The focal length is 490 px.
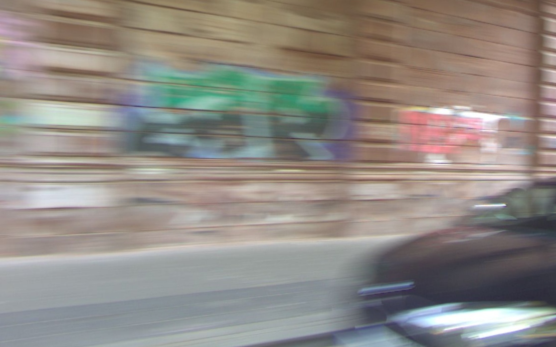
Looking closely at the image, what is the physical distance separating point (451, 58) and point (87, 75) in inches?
223

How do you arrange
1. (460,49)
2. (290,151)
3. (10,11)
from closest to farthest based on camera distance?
1. (10,11)
2. (290,151)
3. (460,49)

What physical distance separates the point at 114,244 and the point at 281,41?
3.41 metres

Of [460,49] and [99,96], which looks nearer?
[99,96]

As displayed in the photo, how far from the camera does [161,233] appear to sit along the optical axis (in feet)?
21.9

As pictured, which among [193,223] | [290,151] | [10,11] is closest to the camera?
[10,11]

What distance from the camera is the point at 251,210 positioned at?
7.11 m

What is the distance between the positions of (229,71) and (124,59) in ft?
4.30

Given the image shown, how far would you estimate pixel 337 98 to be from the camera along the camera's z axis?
7515 mm

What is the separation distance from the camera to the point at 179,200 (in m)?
6.76

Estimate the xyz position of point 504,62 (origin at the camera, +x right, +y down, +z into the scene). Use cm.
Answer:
(421, -199, 867)

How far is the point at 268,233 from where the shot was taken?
719 cm

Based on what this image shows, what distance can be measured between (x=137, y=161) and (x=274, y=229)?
205 cm

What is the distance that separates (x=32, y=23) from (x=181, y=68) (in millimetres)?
1662

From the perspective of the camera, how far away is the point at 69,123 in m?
6.14

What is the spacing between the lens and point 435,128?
8.28 m

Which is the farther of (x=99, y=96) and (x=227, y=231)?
(x=227, y=231)

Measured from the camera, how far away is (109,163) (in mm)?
6380

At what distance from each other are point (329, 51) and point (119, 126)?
3.13 m

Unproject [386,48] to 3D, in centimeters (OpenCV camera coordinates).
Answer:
(172, -191, 759)

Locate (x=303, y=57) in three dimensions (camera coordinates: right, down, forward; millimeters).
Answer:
(388, -1646, 7297)

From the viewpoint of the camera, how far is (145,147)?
21.8 feet

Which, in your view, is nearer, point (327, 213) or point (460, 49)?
point (327, 213)
